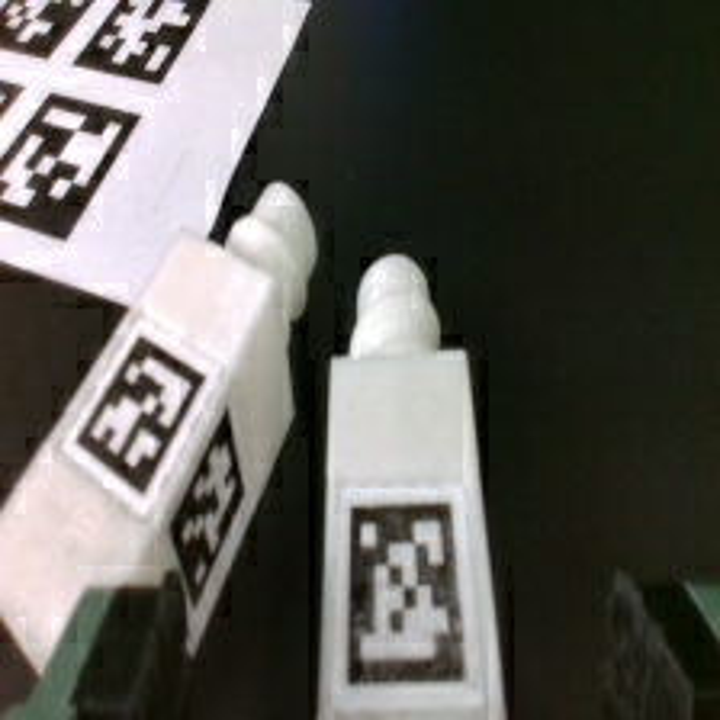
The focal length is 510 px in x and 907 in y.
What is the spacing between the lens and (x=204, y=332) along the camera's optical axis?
11.9 centimetres

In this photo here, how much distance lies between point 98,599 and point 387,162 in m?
0.144

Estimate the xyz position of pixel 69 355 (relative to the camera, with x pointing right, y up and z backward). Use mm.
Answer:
(-93, 0, -159)

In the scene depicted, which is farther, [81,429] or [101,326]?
[101,326]

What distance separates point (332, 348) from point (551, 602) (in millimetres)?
74

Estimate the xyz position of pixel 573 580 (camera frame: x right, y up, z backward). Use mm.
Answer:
(51, -31, -124)

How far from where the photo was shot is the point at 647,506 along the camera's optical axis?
13.1 cm

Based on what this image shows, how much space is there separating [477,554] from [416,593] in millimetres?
12

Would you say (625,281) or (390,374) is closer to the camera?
(390,374)

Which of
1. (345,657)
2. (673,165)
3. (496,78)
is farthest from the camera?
(496,78)

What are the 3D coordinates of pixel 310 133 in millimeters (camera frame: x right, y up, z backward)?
(-22, 50, -205)

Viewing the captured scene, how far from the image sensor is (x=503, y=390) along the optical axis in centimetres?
14.8

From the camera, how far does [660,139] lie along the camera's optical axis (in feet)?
0.640

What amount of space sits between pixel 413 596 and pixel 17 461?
0.119 m

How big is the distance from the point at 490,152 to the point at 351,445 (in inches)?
4.64

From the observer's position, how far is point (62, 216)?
18.8cm

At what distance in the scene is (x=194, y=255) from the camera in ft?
0.426

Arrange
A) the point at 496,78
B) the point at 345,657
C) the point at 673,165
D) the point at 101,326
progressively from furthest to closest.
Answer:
the point at 496,78 > the point at 673,165 > the point at 101,326 > the point at 345,657

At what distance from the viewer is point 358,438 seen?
104 mm

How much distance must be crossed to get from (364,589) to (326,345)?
72 millimetres

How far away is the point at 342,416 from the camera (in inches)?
4.21

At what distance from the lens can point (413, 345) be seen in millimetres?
121

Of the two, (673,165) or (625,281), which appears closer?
(625,281)
